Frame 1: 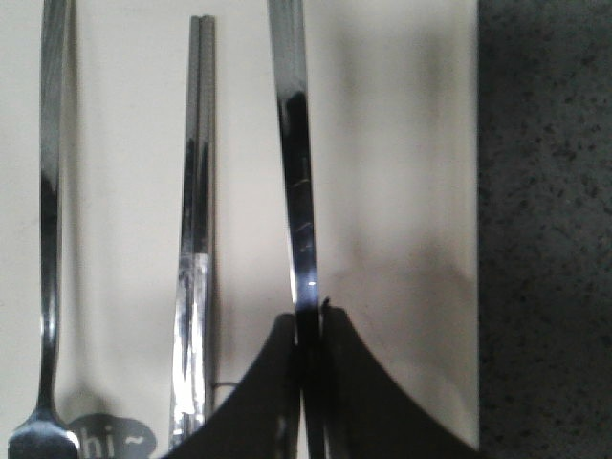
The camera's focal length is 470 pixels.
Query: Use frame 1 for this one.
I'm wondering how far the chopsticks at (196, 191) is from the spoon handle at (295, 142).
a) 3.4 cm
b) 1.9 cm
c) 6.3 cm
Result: c) 6.3 cm
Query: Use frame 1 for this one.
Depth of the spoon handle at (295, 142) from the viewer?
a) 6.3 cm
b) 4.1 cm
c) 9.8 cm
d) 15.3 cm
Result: c) 9.8 cm
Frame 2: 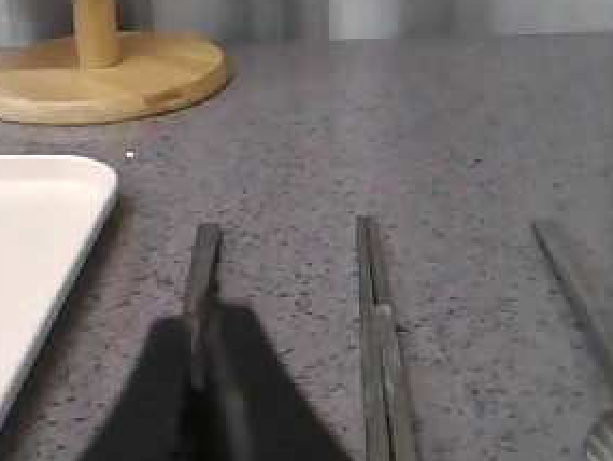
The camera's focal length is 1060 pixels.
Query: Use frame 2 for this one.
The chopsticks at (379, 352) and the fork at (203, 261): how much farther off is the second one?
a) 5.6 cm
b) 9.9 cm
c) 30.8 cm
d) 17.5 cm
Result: a) 5.6 cm
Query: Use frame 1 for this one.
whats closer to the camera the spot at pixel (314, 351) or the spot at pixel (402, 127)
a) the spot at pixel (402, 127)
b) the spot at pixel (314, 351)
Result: b) the spot at pixel (314, 351)
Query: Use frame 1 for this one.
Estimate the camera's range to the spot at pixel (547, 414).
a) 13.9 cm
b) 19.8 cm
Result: a) 13.9 cm
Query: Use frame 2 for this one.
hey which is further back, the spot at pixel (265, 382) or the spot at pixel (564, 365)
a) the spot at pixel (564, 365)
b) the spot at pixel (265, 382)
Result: a) the spot at pixel (564, 365)
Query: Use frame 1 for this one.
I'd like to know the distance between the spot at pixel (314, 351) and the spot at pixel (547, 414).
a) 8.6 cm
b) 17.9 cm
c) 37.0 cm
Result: a) 8.6 cm
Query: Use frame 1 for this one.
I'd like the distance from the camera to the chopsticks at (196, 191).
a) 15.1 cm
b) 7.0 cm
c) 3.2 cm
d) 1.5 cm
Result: a) 15.1 cm
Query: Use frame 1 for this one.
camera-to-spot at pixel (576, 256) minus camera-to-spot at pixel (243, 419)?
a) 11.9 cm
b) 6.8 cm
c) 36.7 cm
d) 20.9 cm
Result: b) 6.8 cm
